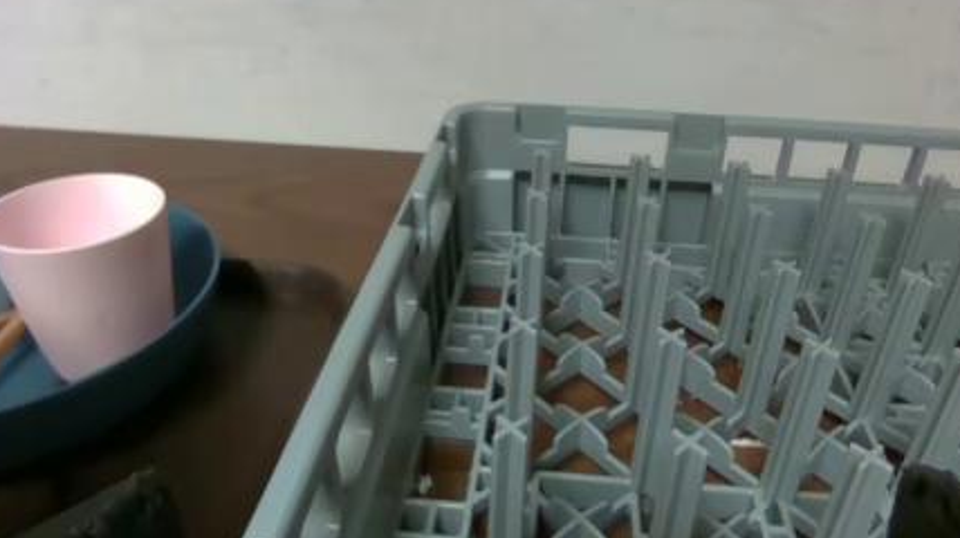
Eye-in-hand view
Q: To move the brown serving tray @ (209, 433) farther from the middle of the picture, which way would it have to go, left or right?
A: Left.
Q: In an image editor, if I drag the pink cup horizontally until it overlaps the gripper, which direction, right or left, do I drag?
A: Right.
